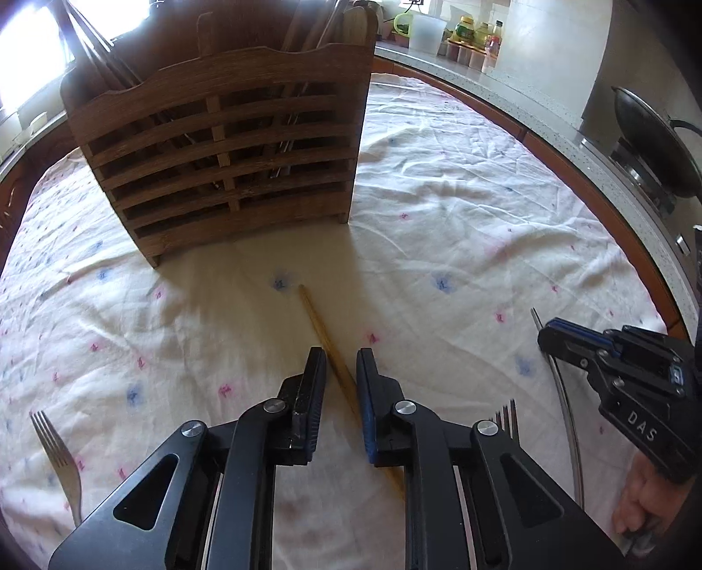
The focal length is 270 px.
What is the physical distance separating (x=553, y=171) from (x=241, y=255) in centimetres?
51.4

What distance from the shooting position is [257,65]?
81 mm

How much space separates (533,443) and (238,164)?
219mm

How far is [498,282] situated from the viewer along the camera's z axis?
0.16 metres

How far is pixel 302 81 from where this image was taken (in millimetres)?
94

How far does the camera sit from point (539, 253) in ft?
0.60

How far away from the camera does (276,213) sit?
0.16 meters

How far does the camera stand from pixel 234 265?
5.99 inches

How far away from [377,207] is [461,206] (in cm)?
7.5

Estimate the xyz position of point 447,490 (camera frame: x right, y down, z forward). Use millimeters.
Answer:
(25, 46, 44)

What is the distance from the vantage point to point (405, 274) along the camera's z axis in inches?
6.24

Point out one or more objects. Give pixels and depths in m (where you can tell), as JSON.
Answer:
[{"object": "wooden slatted utensil holder", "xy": [219, 153], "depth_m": 0.111}, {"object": "thin metal chopstick", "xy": [563, 395]}, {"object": "pale wooden chopstick", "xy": [313, 315], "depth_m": 0.139}, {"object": "wok", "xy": [648, 130]}, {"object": "dark-tined fork", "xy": [506, 415], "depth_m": 0.113}, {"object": "silver fork", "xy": [57, 455]}]

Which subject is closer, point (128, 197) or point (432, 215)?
point (128, 197)

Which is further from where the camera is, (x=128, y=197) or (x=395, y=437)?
(x=128, y=197)

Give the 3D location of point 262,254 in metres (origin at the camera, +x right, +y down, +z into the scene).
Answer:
(-0.045, -0.020, 0.159)

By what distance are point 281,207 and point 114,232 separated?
150mm

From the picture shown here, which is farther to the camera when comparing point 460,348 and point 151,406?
point 460,348

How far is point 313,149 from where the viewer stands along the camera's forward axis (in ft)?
0.42
